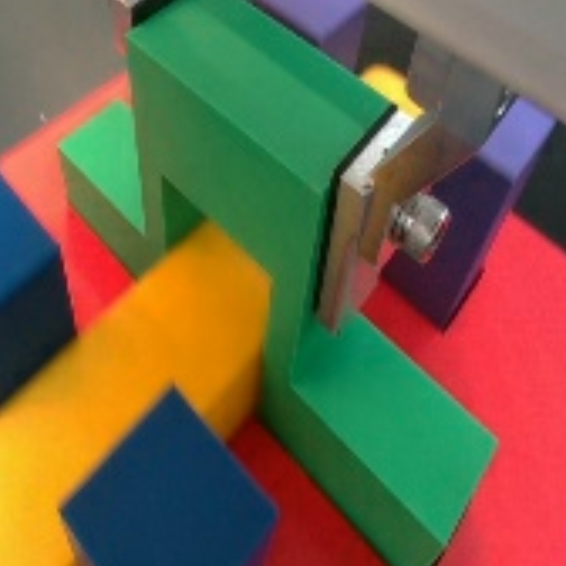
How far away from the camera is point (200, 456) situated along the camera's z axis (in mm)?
101

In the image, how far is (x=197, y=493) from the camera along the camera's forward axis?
98mm

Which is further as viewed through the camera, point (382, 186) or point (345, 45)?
point (345, 45)

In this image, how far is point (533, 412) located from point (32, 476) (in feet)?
0.524

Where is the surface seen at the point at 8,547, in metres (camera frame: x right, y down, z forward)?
(-0.062, 0.045, 0.111)

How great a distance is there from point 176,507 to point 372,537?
7.3cm

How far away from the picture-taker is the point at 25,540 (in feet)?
0.368

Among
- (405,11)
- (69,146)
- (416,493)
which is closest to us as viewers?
(405,11)

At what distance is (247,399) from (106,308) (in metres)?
0.059

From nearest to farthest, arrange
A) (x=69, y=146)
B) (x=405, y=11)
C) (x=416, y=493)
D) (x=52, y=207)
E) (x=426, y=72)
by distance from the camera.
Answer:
(x=405, y=11) < (x=426, y=72) < (x=416, y=493) < (x=69, y=146) < (x=52, y=207)

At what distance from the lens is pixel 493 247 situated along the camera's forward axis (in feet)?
0.729

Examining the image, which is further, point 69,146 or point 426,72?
point 69,146

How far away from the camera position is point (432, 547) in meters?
0.127

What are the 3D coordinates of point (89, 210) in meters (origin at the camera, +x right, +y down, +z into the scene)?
(-0.071, -0.020, 0.187)

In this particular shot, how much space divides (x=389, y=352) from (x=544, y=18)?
3.74 inches

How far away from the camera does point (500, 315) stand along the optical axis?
0.206m

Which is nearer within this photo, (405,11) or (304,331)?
(405,11)

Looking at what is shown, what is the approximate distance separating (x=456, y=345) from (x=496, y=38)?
137 millimetres

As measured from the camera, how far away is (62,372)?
134 millimetres

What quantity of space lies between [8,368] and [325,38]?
4.97 inches

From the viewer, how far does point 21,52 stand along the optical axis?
32.6 centimetres

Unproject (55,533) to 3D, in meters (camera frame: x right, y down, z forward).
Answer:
(-0.053, 0.044, 0.114)

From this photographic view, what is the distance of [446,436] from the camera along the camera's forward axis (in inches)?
5.45
